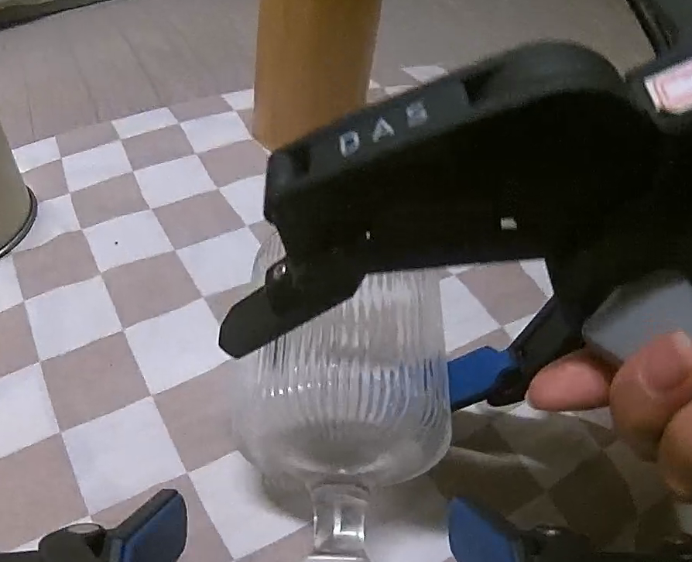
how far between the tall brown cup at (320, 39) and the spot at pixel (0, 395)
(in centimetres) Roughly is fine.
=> 24 centimetres
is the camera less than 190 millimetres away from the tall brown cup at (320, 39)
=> No
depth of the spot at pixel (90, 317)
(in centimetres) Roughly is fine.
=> 25 centimetres
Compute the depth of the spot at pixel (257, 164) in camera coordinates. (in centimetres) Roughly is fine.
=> 34 centimetres
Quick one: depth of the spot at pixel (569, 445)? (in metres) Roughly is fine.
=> 0.23 metres
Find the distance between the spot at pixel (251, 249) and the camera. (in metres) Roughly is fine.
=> 0.29 metres
